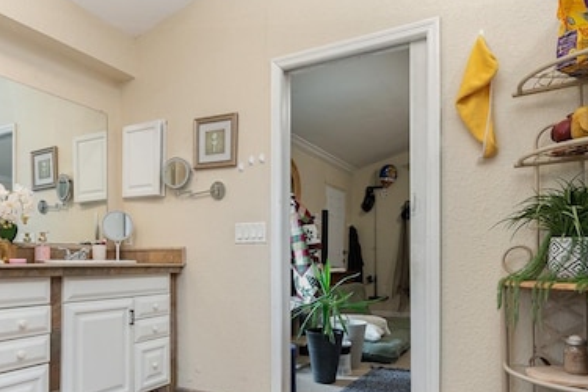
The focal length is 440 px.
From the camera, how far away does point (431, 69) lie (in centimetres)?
213

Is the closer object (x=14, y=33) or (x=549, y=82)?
(x=549, y=82)

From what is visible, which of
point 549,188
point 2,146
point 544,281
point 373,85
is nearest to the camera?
point 544,281

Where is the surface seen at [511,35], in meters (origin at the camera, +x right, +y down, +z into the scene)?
(0.94, -0.69, 2.00)

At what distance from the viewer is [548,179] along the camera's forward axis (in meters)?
1.88

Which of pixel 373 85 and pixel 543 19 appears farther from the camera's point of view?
pixel 373 85

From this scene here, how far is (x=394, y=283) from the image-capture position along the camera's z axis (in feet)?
20.7

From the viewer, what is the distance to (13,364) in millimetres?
1762

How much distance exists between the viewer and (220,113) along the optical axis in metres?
2.70

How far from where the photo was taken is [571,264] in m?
1.60

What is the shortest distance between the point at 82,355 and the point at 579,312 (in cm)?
225

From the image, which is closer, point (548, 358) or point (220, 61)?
point (548, 358)

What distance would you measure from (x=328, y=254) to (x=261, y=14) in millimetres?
3460

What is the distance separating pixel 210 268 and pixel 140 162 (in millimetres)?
908

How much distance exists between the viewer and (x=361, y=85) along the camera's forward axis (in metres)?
3.98

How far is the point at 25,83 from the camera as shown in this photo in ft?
8.39

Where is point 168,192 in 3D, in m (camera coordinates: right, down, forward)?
(-0.82, -0.01, 2.84)

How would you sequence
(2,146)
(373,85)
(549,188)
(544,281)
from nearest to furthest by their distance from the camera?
(544,281) < (549,188) < (2,146) < (373,85)

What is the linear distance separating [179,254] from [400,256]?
4.28 meters

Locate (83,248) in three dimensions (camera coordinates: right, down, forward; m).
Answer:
(-1.33, 0.34, 2.72)

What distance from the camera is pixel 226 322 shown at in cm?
252

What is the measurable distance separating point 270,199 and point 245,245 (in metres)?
0.31

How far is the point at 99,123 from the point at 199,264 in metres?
1.20
